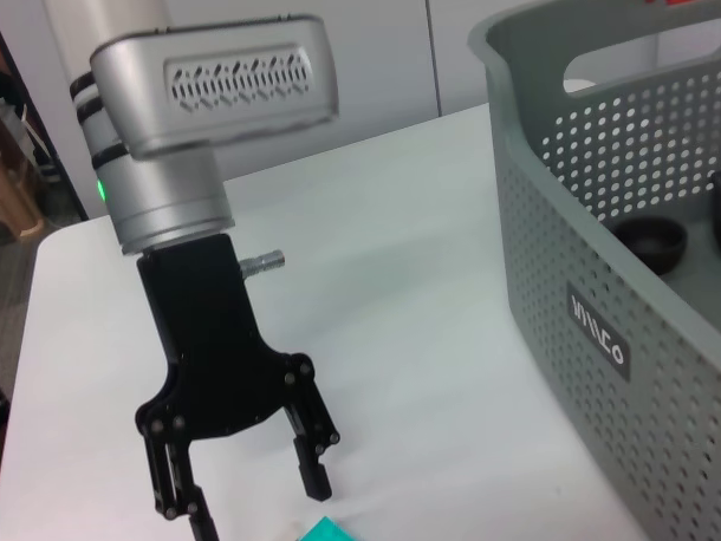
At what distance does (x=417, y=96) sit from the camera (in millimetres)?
742

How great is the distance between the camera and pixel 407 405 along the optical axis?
1.433ft

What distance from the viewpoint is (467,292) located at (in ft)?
1.673

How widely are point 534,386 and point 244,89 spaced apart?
24.9 centimetres

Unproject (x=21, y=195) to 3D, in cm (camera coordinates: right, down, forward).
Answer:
(-98.9, -21.9, 212.6)

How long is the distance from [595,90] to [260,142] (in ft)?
1.258

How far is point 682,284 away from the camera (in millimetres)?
478

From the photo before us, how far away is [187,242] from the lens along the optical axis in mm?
322

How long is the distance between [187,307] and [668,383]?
0.202 meters

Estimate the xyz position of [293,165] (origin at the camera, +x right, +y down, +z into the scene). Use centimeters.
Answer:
(-6.7, -10.5, 72.0)

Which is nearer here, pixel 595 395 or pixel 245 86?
pixel 245 86

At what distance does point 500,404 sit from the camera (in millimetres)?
423

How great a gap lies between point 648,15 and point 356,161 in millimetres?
330

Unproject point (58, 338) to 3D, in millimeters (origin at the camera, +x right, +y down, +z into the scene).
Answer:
(-234, 53, 561)

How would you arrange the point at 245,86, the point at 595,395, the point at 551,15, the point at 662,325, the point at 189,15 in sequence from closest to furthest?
the point at 662,325 < the point at 245,86 < the point at 595,395 < the point at 551,15 < the point at 189,15

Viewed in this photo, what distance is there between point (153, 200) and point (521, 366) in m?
0.247

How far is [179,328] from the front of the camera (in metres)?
0.322

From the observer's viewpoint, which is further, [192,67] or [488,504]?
[488,504]

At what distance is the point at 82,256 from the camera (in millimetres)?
653

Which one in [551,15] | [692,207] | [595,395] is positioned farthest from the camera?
[692,207]

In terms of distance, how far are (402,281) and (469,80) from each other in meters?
0.304

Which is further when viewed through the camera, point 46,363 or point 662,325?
point 46,363

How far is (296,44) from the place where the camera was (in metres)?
0.298
